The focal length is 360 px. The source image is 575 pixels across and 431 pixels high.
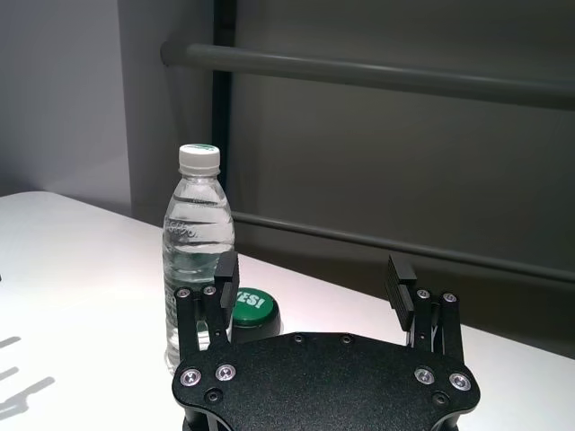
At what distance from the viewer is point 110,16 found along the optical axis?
0.590 m

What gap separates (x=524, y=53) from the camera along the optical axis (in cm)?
72.2

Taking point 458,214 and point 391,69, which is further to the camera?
point 458,214

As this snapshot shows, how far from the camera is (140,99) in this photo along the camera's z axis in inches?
27.20

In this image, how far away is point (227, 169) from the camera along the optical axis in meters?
1.071

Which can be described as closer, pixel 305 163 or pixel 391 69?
pixel 391 69

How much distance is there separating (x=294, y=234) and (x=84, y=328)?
29.00 inches

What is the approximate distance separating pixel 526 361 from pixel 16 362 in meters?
0.568

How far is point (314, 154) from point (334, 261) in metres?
0.334

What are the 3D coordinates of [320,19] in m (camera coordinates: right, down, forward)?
(0.070, -0.455, 0.799)

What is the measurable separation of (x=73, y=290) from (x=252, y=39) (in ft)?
2.267

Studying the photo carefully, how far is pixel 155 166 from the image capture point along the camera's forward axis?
788mm

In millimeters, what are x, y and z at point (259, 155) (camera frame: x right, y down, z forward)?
(-88, -183, 1022)

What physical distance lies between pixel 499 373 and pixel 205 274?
0.355 metres

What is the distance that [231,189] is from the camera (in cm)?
109.5

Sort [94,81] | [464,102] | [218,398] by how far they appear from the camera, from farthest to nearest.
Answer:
1. [464,102]
2. [94,81]
3. [218,398]

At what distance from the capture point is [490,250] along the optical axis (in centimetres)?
94.5

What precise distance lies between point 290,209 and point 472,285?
56.5 cm

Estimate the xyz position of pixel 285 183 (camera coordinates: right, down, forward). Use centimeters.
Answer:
(-1.3, -10.4, 103.0)

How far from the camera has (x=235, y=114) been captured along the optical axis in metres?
0.996

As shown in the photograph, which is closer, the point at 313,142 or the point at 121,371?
the point at 121,371

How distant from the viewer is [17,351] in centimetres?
36.6

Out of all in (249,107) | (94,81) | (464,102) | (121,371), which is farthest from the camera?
(249,107)
